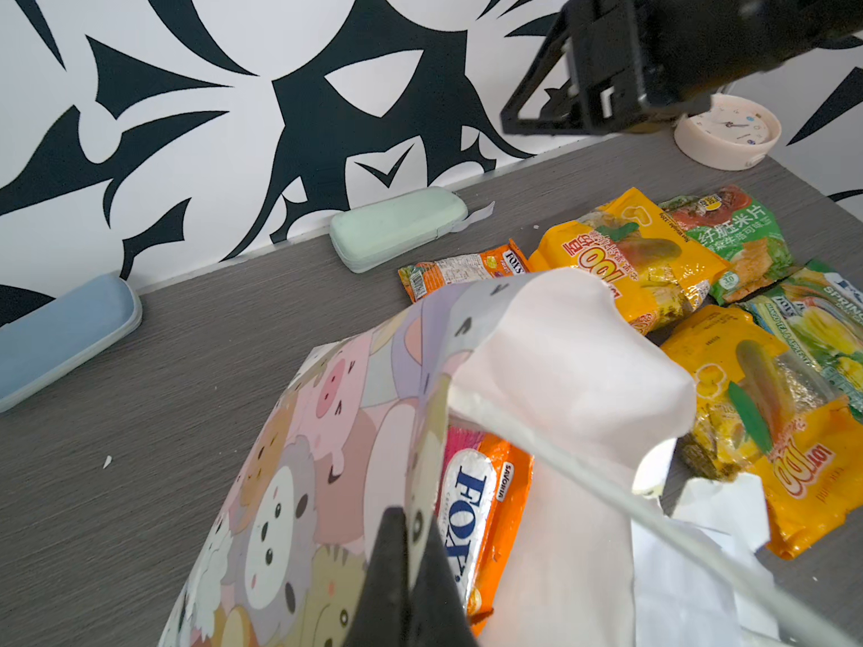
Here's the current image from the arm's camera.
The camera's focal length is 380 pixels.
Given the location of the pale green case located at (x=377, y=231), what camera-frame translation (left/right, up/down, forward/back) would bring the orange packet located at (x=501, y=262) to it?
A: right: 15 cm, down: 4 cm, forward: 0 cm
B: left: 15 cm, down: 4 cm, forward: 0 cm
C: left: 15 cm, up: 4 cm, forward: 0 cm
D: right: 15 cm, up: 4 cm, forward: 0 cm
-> C
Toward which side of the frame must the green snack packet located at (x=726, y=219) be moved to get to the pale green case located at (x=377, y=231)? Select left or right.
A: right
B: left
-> B
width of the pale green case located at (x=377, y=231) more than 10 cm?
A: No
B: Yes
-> A
